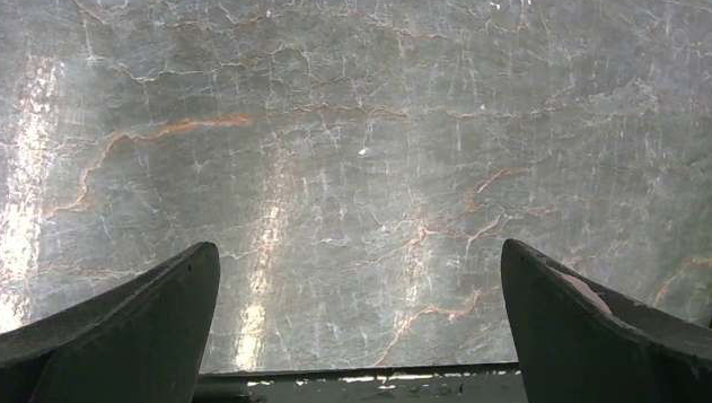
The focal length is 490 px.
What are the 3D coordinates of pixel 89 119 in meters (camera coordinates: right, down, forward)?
(-0.142, -0.044, 0.259)

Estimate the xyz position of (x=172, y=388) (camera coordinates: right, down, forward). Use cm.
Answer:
(-4.2, 4.3, 11.3)

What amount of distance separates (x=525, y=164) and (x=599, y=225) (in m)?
0.12

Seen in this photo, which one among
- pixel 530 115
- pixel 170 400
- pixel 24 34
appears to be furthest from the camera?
pixel 530 115

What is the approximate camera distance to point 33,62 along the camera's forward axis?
24.3cm

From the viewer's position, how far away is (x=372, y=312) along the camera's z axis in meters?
0.36

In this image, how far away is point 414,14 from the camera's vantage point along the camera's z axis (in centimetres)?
32.8

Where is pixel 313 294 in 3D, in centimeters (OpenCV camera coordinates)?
(-3.0, 6.4, 34.0)

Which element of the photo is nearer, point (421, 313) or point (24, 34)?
point (24, 34)

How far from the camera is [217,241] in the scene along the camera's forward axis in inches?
11.94

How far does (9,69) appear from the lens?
240mm

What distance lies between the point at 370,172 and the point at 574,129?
0.20 meters

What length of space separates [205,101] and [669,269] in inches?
20.11

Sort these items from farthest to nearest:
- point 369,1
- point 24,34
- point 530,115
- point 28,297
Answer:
point 530,115 > point 369,1 > point 28,297 > point 24,34

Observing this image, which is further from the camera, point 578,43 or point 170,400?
point 578,43

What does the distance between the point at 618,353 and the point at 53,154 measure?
0.27 metres

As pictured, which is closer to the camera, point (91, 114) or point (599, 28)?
point (91, 114)

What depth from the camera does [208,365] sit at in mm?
318

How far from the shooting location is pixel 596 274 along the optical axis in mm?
471

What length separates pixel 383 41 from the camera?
0.32 m

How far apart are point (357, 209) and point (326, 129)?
0.06 m

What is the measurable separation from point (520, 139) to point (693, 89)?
9.19 inches

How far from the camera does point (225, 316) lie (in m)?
0.32
